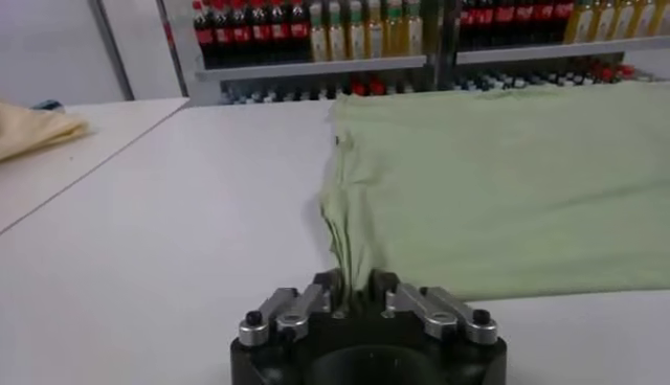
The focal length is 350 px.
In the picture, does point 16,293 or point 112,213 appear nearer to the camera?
point 16,293

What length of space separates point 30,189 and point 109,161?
0.234ft

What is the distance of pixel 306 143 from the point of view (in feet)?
1.192

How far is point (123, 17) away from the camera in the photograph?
1.823 m

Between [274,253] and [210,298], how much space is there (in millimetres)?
48

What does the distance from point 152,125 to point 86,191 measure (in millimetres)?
156

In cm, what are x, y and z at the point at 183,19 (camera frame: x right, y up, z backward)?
(-54.3, 64.1, -122.9)

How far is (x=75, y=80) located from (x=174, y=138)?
2085 mm

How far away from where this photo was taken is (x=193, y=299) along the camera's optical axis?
204 mm

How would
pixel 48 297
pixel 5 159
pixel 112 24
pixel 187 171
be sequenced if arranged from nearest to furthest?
pixel 48 297, pixel 187 171, pixel 5 159, pixel 112 24

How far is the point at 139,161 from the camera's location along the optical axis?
0.364m

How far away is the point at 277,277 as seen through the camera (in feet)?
0.710

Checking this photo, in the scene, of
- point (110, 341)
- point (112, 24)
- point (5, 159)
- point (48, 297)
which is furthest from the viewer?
point (112, 24)

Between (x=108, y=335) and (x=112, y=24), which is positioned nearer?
(x=108, y=335)

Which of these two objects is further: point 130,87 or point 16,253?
point 130,87

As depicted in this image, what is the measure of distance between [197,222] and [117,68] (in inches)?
83.75

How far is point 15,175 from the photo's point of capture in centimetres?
36.1

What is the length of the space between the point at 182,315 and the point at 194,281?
0.99 inches

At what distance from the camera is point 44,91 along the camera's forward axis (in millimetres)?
1962

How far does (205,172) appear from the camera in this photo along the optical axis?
333mm

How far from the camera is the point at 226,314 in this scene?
193 millimetres

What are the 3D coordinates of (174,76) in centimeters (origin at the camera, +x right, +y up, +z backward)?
(-93.7, 70.5, -200.0)

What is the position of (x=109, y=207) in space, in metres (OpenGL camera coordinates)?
(-0.193, -0.008, -0.293)
